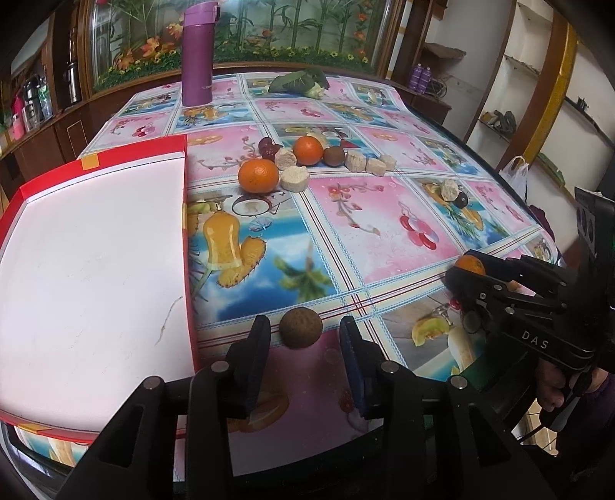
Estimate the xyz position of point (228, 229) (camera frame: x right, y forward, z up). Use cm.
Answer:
(-5.9, 17.5, 2.4)

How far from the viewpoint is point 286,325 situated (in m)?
0.125

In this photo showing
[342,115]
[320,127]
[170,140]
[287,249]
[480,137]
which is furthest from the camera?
[480,137]

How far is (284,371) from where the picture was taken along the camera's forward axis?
0.119m

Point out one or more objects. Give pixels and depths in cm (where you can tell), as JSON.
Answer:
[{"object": "small brown fruit", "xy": [300, 327], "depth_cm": 12.3}, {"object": "counter", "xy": [384, 215], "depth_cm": 21.5}, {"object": "red box", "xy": [96, 246]}]

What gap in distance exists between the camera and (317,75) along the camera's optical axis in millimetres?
411

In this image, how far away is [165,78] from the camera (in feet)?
2.587

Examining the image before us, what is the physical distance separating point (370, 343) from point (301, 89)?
0.536 metres

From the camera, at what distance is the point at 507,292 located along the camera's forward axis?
4.64 inches

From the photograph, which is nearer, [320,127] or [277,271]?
[277,271]

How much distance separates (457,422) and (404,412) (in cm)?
1.7

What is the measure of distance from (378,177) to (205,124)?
0.261 metres

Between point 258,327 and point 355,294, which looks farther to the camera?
point 355,294

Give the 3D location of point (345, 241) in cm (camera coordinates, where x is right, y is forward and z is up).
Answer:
(3.2, 18.6, 1.5)

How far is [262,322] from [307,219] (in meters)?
0.110

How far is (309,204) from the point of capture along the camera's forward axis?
0.677 ft

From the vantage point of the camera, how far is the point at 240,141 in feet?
0.871

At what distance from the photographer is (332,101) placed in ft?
1.495
